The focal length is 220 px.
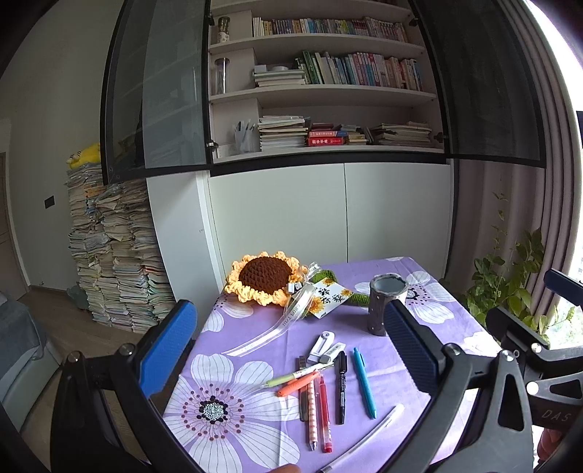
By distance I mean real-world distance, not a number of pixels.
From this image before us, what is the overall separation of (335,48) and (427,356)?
3.780 ft

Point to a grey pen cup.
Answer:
[382,302]

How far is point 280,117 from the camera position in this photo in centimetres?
80.5

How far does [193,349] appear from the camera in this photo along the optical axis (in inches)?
14.42

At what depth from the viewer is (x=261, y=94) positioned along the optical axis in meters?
0.755

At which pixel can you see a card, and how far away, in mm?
[330, 297], 472 mm

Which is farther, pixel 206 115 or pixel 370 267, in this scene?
pixel 206 115

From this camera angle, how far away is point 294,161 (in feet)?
2.633

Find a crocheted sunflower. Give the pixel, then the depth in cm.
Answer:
[264, 277], 51.1 cm

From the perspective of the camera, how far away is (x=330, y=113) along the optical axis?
101.3 centimetres

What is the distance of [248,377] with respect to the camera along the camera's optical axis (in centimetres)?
30.4

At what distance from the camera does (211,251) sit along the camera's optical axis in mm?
840

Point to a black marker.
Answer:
(341, 386)

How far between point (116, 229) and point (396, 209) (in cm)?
132.5

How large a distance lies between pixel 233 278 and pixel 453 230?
1.011 m

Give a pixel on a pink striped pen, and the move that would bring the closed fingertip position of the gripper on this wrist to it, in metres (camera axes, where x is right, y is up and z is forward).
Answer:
[310,415], offset (0.024, -0.201, 0.097)

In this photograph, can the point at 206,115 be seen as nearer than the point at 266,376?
No

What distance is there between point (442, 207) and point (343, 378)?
890 mm

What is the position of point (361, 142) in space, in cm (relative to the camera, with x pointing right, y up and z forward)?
(28.2, 39.5, 83.3)

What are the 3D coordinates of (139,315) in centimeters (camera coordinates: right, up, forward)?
(-89.6, -45.4, 102.5)

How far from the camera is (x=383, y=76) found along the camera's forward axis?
0.795 meters

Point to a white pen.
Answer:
(364, 440)

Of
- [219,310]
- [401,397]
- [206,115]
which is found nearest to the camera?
[401,397]
